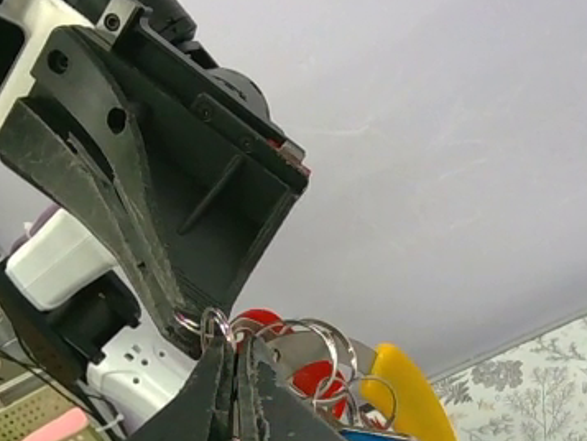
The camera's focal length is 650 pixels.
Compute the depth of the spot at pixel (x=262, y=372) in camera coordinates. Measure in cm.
~11.5cm.

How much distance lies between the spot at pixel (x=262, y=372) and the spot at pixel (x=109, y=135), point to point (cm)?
~11.9cm.

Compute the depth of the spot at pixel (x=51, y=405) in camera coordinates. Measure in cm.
~115.6cm.

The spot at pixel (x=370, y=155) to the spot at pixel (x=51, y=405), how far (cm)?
~78.9cm.

